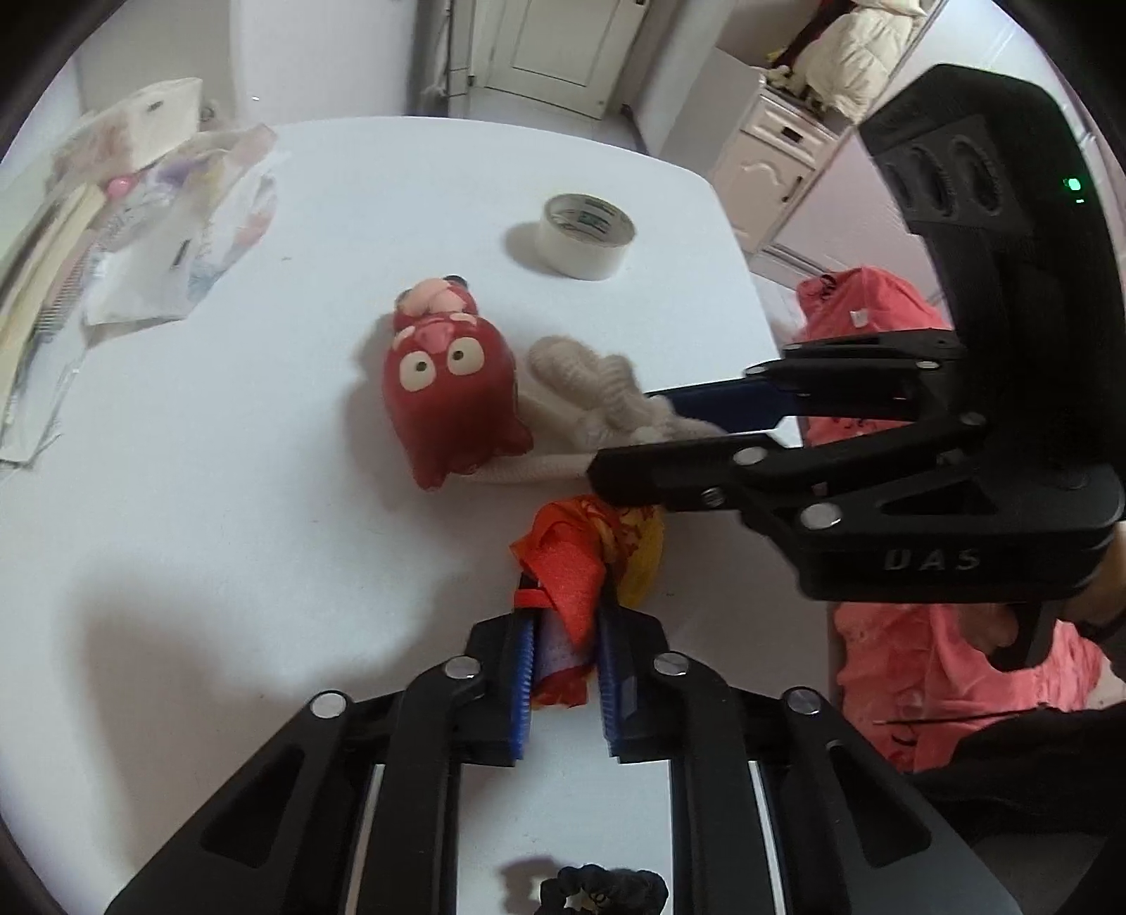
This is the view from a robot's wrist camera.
Between the red toy and the tape roll, the one lying at greater depth is the tape roll.
The real width of the red toy is roughly 3.8 centimeters.
Measured in 3D, the distance from the red toy seen at (451, 367) to the tape roll seen at (572, 245) is 9.8 centimeters.
